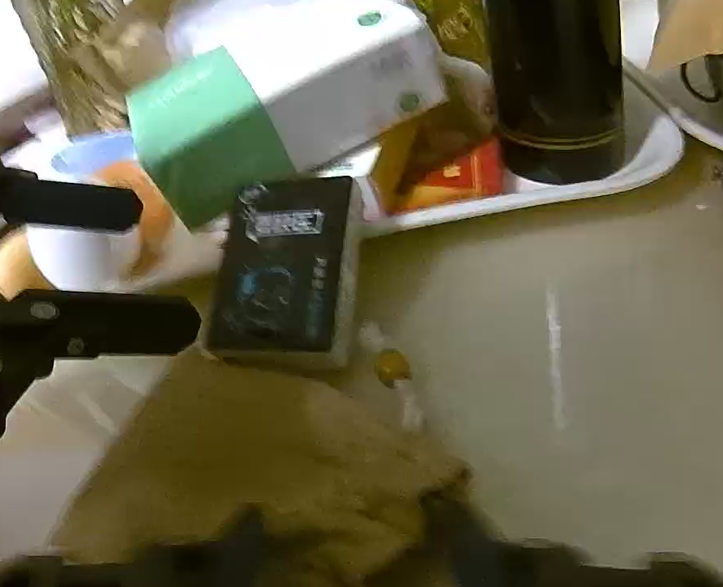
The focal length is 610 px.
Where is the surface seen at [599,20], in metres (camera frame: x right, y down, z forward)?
(0.097, -0.116, 0.221)

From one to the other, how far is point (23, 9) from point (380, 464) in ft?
1.31

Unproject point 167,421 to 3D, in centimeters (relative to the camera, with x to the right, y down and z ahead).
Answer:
(-6.7, 4.3, 20.0)

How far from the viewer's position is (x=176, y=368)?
22.0 cm

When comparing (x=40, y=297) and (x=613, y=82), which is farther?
(x=613, y=82)

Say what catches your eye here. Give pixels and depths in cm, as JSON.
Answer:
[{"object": "crumpled tan burlap pouch", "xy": [284, 490], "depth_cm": 16.1}, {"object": "smooth beige tabletop", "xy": [690, 393], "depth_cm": 16.7}]

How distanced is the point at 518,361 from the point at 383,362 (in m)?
0.04

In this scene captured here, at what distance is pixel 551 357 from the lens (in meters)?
0.19

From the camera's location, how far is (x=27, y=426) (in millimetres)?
231

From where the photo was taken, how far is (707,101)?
0.896 feet

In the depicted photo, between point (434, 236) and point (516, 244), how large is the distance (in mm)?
36

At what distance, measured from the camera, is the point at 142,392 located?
0.23 meters

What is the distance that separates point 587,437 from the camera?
0.548 ft

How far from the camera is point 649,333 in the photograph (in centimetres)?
19.0

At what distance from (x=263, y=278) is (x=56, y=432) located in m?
0.11

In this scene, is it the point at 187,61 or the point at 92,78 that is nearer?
the point at 187,61

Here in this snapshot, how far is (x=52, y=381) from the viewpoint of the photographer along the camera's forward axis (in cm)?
24.7

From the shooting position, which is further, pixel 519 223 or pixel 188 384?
pixel 519 223
